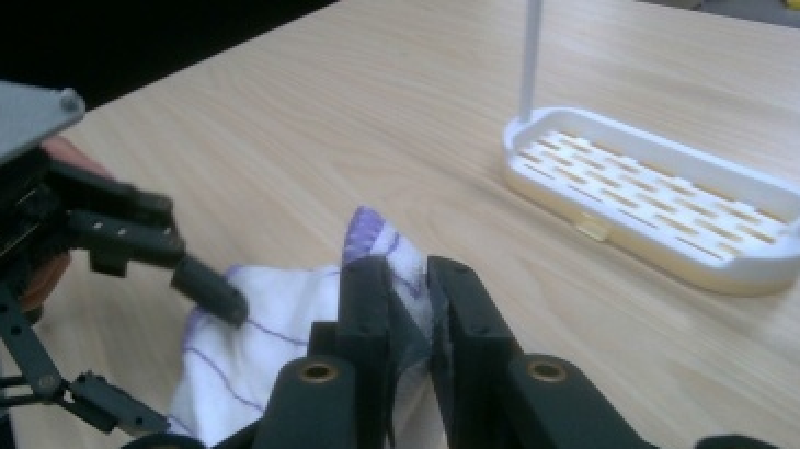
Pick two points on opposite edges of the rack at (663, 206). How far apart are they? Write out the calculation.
Physical size ≈ 16.8 cm
Edge pixels: (519, 89), (799, 277)
Size in the image = √((799 − 519)² + (277 − 89)²) = 337 px
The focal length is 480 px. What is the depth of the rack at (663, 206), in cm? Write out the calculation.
Depth = focal length × physical size ÷ size in the image = 480 × 16.8 ÷ 337 = 23.9 cm
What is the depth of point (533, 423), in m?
0.060
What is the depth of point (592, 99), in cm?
35.7
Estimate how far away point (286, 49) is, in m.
0.509
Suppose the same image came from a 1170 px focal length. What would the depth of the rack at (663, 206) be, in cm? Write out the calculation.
Depth = focal length × physical size ÷ size in the image = 1170 × 16.8 ÷ 337 = 58.3 cm
